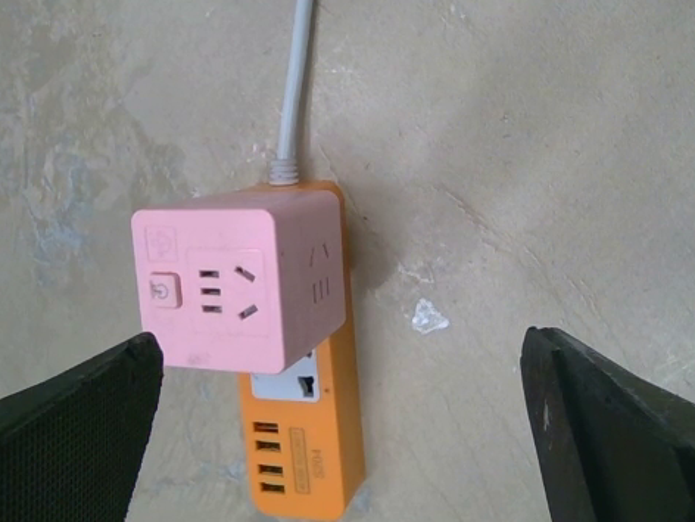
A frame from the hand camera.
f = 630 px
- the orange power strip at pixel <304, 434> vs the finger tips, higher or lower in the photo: Lower.
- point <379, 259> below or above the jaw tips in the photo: Above.
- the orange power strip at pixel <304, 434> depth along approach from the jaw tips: 4.5 cm.
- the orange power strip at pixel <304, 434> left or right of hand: Left.
